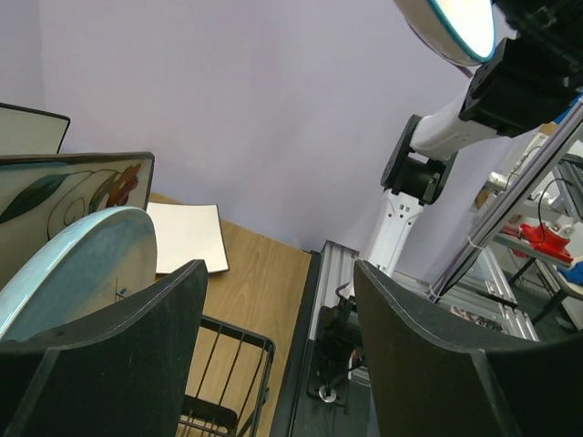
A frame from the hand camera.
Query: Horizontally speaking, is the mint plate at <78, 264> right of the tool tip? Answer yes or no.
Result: no
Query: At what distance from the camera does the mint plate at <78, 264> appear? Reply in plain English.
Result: It's 19.6 centimeters away.
